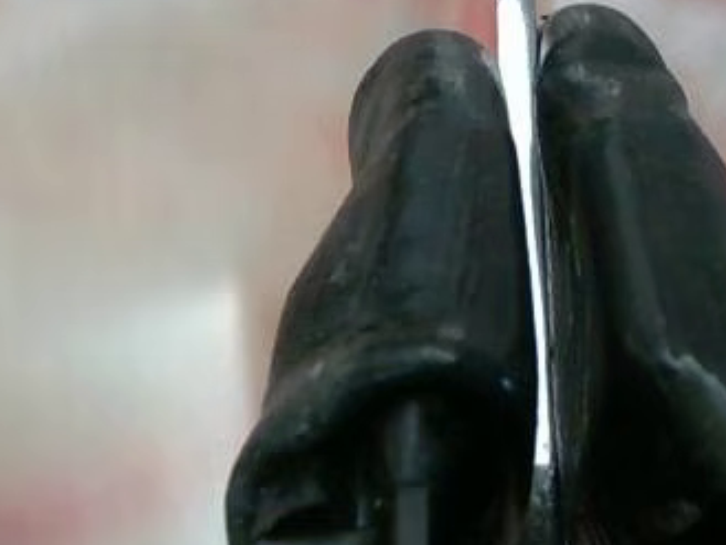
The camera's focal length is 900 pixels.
| depth to the spot at pixel (78,124) | 22 centimeters |
| the spot at pixel (237,36) distance from the spot at pixel (78,124) | 5 centimeters |
| the spot at pixel (237,36) z distance from camera | 25 centimeters |
| sensor-to-spot at pixel (305,175) distance | 22 centimeters |
| distance from camera to the spot at pixel (14,102) | 23 centimeters |
